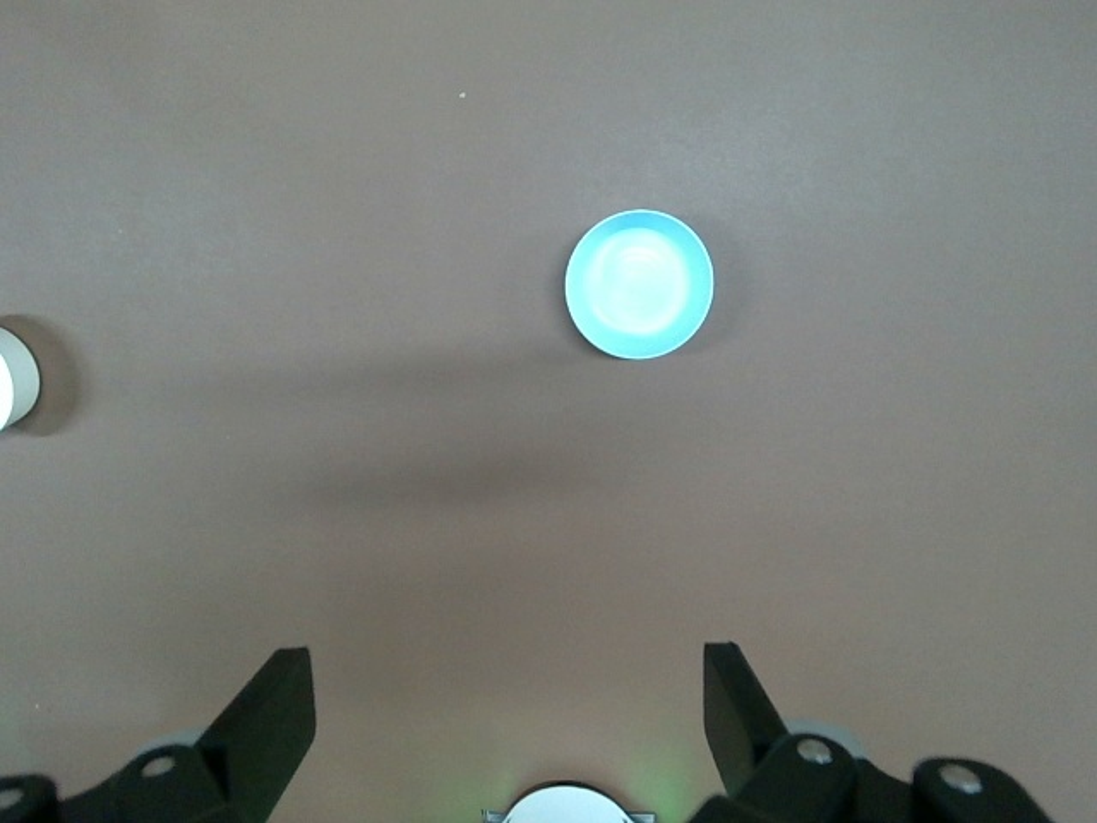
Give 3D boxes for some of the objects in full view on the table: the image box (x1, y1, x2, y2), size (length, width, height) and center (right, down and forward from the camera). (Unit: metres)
1. light blue bowl: [566, 209, 713, 360]; [0.120, 0.118, 0.025]; [0.076, -0.106, 0.564] m

